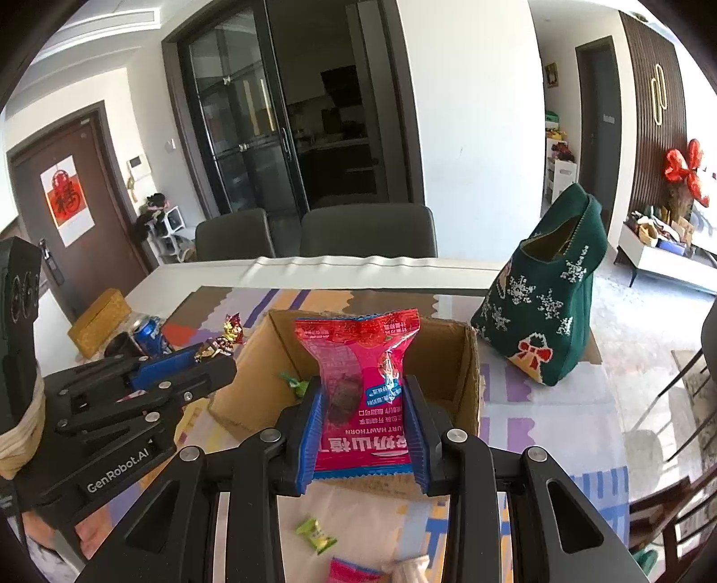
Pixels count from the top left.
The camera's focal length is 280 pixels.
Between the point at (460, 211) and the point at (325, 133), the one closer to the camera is the point at (460, 211).
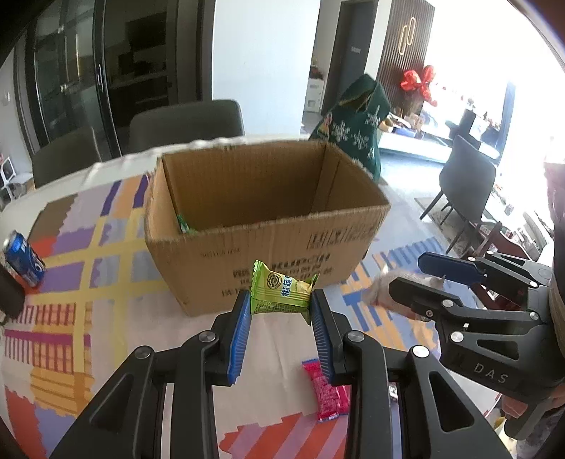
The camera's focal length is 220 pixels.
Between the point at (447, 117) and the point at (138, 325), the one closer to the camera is the point at (138, 325).
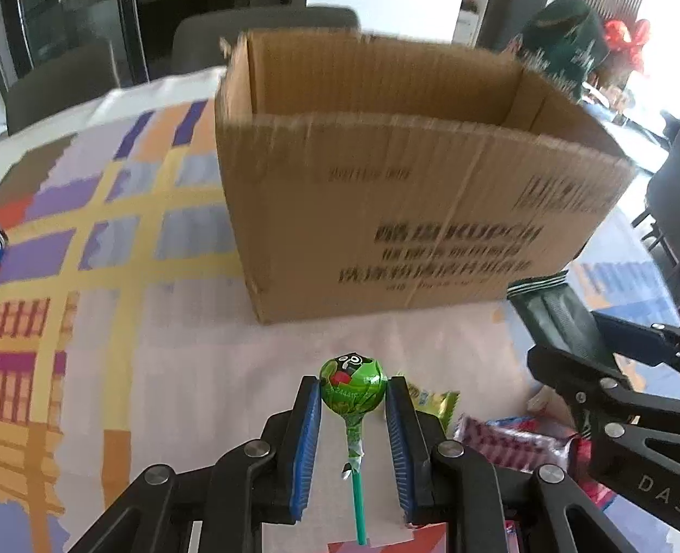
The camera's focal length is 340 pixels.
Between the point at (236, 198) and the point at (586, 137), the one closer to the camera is the point at (236, 198).
